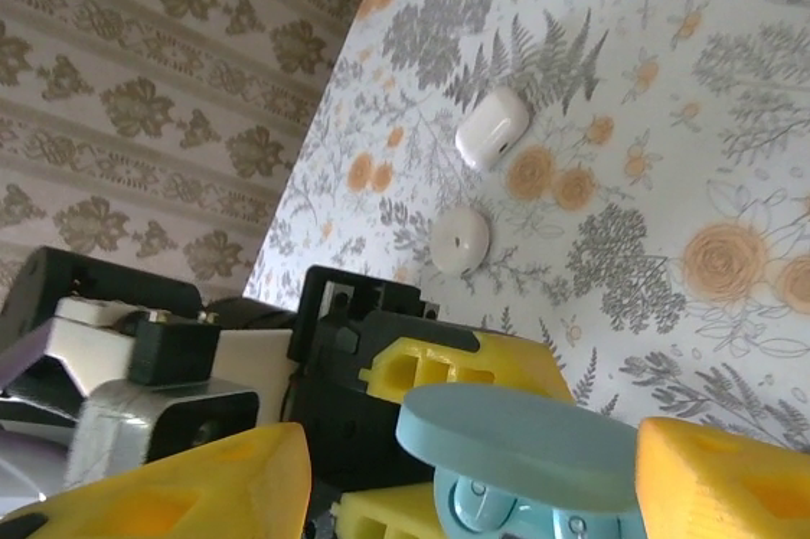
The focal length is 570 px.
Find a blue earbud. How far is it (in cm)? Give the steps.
Position in the image: (482, 506)
Edge pixels: (455, 498), (506, 518)
Size in the image = √((506 - 455)² + (518 - 498)²) = 55 px
True size ≈ 1.4 cm
Distance from the camera = focal length · true size / size in the image = 570 · 1.4 / 55 = 14.5 cm
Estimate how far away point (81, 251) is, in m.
0.62
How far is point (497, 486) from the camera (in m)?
0.11
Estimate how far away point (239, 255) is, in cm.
73.1
